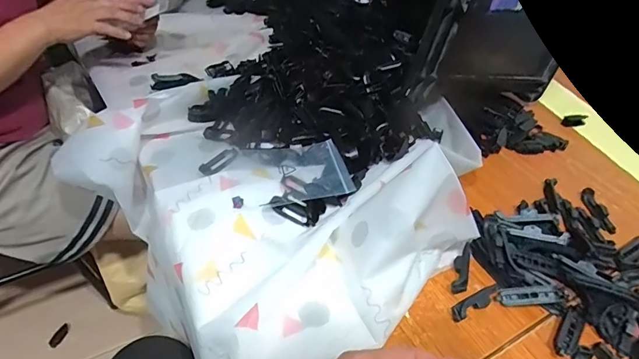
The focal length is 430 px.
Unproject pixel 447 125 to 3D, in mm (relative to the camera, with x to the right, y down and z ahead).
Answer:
(201, -86, 673)

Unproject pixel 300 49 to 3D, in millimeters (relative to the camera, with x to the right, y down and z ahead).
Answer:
(-34, -237, 780)

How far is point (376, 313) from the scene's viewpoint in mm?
417

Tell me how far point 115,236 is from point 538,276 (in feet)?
2.272

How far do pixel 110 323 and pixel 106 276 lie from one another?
17.4 cm

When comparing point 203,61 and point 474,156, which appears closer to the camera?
point 474,156

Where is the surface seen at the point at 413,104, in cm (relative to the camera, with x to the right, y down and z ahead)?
(14.3, -11.5, 65.6)

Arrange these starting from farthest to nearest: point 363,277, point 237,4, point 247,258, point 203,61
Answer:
point 237,4 → point 203,61 → point 247,258 → point 363,277

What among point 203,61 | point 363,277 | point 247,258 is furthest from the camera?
point 203,61

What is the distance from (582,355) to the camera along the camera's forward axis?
16.90 inches

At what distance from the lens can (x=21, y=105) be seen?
0.721 meters

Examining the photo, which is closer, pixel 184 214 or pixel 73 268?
pixel 184 214

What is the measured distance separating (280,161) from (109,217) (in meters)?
0.354

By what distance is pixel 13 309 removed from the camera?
3.273ft

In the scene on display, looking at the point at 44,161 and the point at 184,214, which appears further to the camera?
the point at 44,161

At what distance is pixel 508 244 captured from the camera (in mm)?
509

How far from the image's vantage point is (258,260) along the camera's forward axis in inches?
18.97

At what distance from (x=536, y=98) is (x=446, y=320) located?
510 millimetres

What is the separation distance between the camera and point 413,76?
630 mm

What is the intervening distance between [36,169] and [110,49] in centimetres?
24.5

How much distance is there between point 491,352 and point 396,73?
409 millimetres

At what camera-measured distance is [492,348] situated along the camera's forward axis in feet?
1.426

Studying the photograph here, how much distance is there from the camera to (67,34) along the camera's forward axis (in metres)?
0.635
